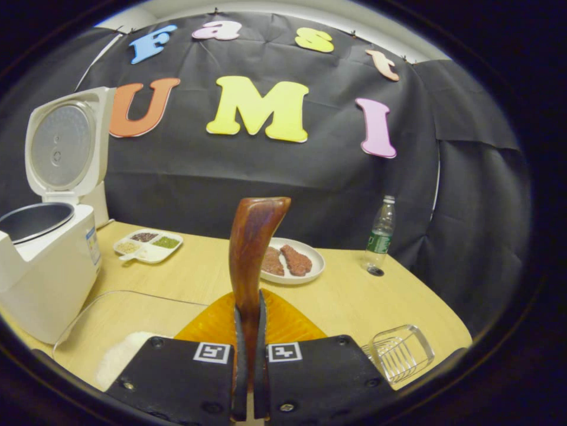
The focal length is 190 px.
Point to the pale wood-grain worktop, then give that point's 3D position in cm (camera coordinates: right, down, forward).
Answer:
[199, 276], at (-16.4, 14.6, 33.6)

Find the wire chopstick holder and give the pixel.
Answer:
(400,349)

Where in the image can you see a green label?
[380,240]

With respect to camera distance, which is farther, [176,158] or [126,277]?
[176,158]

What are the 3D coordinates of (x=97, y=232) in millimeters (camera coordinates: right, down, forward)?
(-562, 69, 364)

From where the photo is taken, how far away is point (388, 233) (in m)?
0.450

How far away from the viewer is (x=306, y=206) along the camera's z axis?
667 mm

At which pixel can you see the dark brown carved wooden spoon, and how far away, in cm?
(254, 248), 9.4 cm

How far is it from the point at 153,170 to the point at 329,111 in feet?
2.281

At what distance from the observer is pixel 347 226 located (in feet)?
2.379

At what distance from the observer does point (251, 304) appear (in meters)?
0.103

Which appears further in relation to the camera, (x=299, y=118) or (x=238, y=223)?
(x=299, y=118)

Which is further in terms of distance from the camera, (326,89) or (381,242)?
(326,89)

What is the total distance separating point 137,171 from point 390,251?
1154 mm

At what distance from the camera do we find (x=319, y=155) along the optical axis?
2.103ft

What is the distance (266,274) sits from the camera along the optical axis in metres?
0.370

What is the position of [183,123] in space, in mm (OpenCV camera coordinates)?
(-325, -353, 513)

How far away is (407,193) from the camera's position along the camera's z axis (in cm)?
74.8

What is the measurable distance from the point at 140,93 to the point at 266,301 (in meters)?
0.856

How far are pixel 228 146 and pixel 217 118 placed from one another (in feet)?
0.427

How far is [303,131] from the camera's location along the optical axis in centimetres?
62.1
